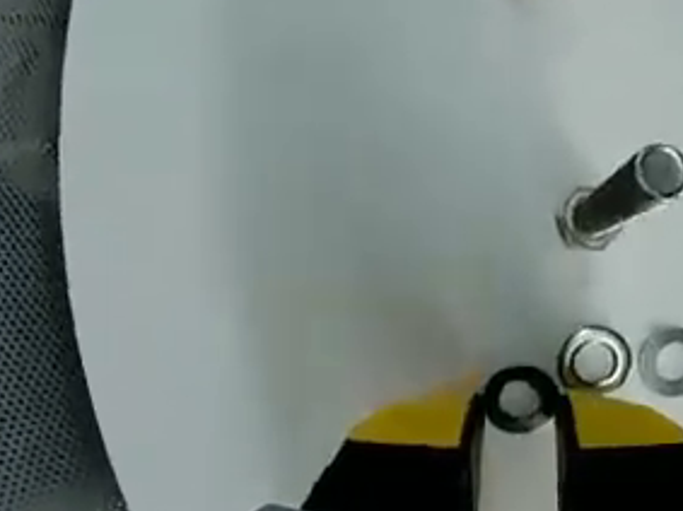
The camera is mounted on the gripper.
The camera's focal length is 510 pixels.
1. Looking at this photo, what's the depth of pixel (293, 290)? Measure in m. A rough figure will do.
0.15 m
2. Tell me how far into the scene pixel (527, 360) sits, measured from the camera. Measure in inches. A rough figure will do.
5 in
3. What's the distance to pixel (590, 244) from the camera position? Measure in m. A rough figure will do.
0.13 m
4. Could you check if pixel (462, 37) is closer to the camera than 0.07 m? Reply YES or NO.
NO
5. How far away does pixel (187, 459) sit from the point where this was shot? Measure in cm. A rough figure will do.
16 cm
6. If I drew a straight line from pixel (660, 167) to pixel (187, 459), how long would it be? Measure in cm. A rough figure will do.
16 cm
